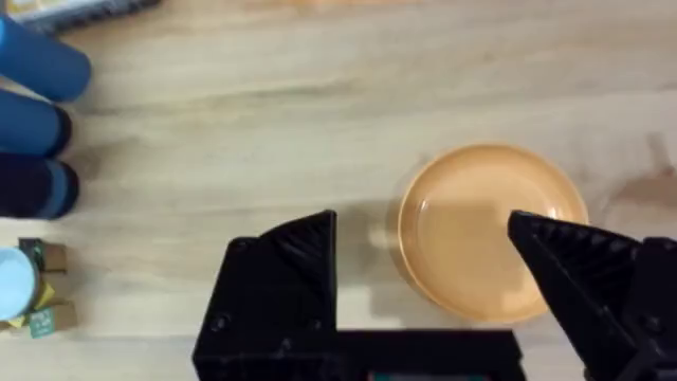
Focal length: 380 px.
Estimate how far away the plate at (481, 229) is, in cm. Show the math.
True size ~ 17.5 cm
Edges: (447, 310), (524, 150)
Apparent size = sqrt((524 - 447)**2 + (310 - 150)**2) = 178 px
Distance from the camera = focal length * true size / apparent size = 380 * 17.5 / 178 = 37.4 cm
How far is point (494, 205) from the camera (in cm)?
39.8
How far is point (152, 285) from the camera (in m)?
0.443
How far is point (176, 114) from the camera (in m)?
0.467
